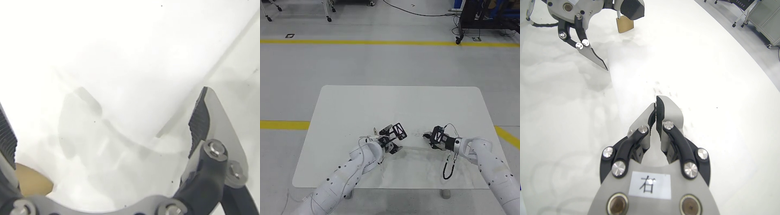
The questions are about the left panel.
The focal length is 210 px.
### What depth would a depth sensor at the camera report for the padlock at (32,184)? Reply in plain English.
The distance from the camera to the padlock at (32,184) comes out to 162 mm.

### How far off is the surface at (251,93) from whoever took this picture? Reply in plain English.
Measured from the camera, the surface at (251,93) is 139 mm away.

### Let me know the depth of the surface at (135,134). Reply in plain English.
From where the picture was taken, the surface at (135,134) is about 157 mm away.

